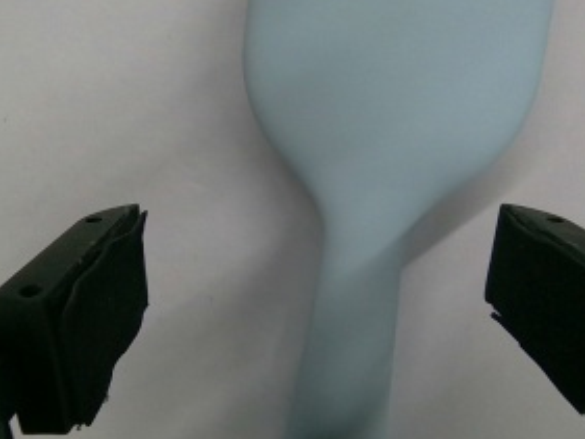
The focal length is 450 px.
* **the point at (x=523, y=431) depth estimate:** 5.4 inches
* **depth reading for the point at (x=163, y=265):** 5.5 inches
* **nearest pick (the point at (x=523, y=152), the point at (x=479, y=163)):** the point at (x=479, y=163)
* **measured distance the point at (x=325, y=150) to the point at (x=523, y=88):** 1.9 inches
* **the point at (x=325, y=150) depth from viewpoint:** 4.3 inches
* **spatial distance the point at (x=479, y=163) to the point at (x=523, y=152):** 1.7 inches
